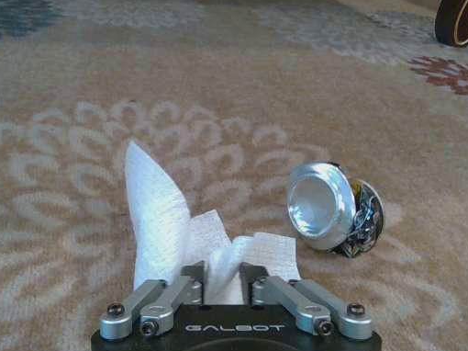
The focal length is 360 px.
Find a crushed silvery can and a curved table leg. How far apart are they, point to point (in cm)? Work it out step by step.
Crushed silvery can: pixel (336, 211), depth ≈ 25.1 cm
Curved table leg: pixel (459, 22), depth ≈ 78.3 cm
Gap in the image plane ≈ 60.7 cm
Depth gap = 78.3 − 25.1 = 53.2 cm
Distance = √(gap in the image plane² + depth gap²) = √(60.7² + 53.2²) = 80.7 cm
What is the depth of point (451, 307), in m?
0.255
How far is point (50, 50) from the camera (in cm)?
53.0
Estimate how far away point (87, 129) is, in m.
0.379
